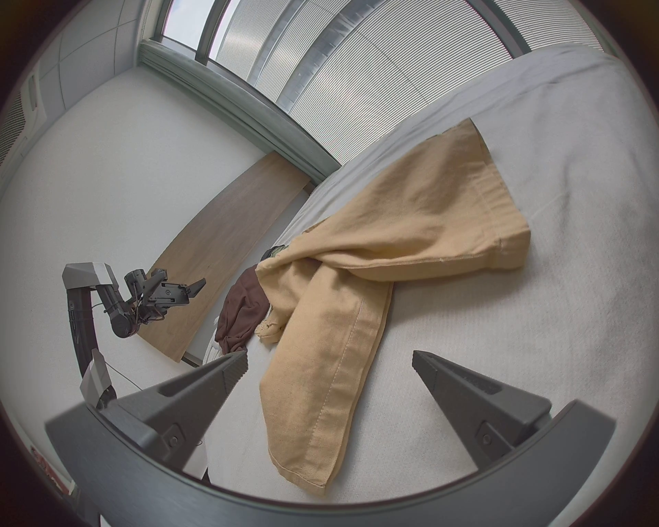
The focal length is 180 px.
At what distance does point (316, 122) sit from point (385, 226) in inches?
51.21

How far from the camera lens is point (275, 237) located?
110.0cm

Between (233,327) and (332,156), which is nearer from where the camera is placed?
(233,327)

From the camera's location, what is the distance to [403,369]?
0.11m

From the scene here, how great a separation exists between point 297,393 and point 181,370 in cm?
101.4

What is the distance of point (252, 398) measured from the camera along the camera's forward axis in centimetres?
21.7

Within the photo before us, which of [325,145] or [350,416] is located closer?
[350,416]

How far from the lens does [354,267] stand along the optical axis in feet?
0.49

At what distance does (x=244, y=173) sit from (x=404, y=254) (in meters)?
1.29

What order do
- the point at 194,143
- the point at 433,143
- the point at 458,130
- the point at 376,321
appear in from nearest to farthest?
the point at 376,321
the point at 458,130
the point at 433,143
the point at 194,143

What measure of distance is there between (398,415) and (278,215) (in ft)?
3.90

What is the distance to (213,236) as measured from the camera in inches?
35.18

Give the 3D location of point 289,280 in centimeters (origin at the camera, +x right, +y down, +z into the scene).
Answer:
(-4.4, 1.8, 19.9)

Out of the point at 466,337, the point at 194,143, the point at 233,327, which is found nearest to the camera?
the point at 466,337

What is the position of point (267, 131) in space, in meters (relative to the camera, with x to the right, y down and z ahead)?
(-0.449, -0.965, 1.078)

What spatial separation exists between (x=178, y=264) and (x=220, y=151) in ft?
2.79

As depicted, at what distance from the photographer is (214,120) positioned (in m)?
1.02

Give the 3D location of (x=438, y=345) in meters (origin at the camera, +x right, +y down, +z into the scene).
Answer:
(0.072, 0.053, 0.098)

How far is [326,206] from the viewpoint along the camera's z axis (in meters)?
0.59

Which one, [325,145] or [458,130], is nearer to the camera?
[458,130]

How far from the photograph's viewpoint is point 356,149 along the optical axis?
3.680 feet

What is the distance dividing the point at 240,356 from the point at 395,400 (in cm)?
10.0

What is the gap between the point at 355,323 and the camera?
0.435ft
